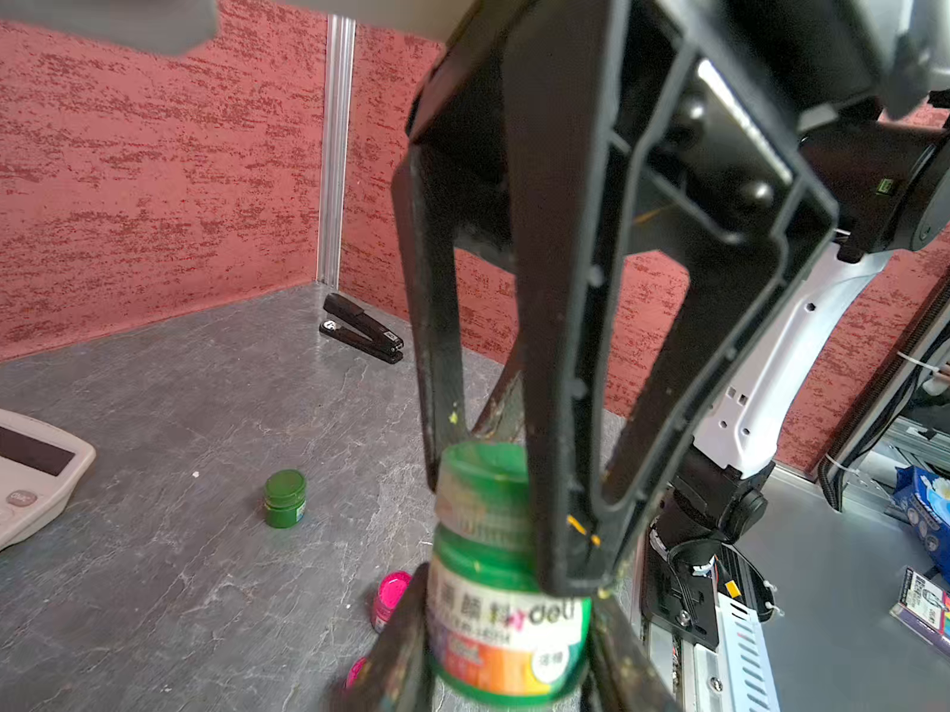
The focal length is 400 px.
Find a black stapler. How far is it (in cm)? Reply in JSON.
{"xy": [376, 342], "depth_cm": 64.8}
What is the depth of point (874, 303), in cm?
58.2
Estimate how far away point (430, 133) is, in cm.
8.9
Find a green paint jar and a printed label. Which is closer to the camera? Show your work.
Green paint jar: pixel (285, 488), depth ~ 36.2 cm
Printed label: pixel (506, 639), depth ~ 6.5 cm
Compare the depths: 6.5 < 36.2
Answer: printed label
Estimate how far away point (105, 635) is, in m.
0.27
